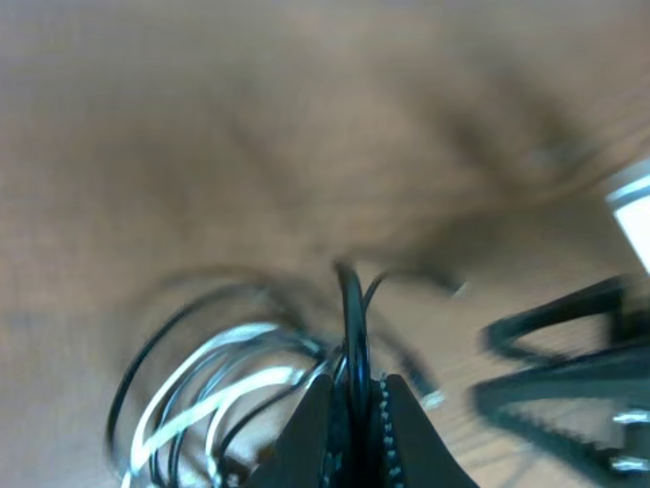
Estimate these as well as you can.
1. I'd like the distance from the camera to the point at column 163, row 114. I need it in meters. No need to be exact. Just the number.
0.31
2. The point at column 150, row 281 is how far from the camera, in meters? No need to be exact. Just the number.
0.29
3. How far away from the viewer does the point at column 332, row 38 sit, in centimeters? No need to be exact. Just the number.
36
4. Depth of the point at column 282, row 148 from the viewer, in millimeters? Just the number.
330
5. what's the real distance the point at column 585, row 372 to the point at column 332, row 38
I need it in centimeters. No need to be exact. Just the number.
31
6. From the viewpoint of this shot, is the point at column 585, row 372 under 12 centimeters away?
no
